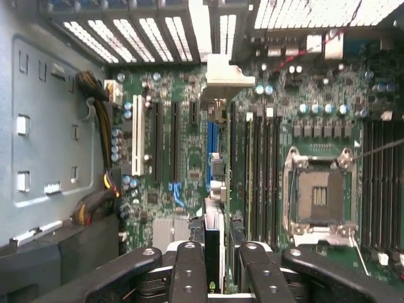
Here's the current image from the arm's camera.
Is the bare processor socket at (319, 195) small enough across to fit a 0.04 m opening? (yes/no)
no

